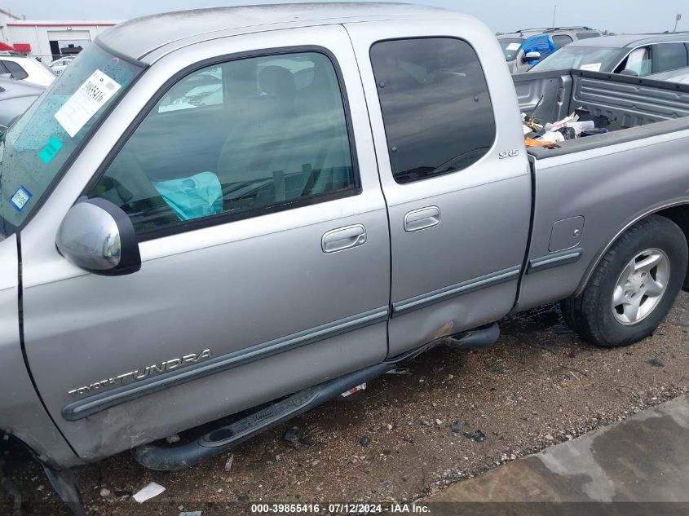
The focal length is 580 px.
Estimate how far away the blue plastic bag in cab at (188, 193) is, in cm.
209.8
